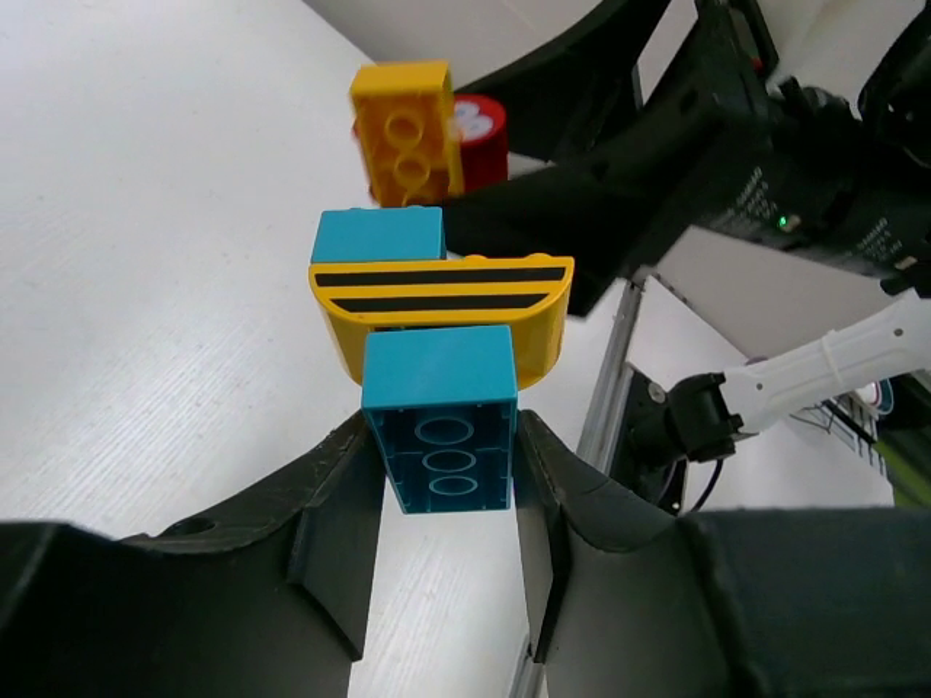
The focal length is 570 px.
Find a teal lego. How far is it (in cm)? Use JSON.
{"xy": [438, 386], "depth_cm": 11.5}
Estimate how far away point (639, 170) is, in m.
0.18
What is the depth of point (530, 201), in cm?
20.4
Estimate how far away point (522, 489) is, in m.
0.12
